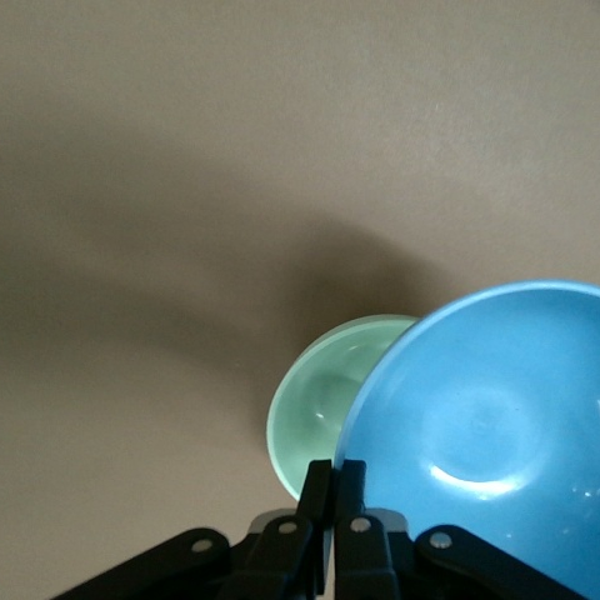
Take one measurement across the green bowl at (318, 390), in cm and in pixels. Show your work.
Real size ≈ 9.2 cm
Opposite edges: (276, 470), (370, 316)
Size in pixels = √((370 − 276)² + (470 − 316)²) = 180 px
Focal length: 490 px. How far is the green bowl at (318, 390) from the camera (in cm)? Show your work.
Distance from the camera = focal length × real size / size in pixels = 490 × 9.2 / 180 = 25.0 cm
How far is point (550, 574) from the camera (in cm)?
18.0
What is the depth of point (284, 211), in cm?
28.1
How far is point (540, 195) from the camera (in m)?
0.30
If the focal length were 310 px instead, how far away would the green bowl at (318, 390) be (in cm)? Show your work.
Distance from the camera = focal length × real size / size in pixels = 310 × 9.2 / 180 = 15.8 cm
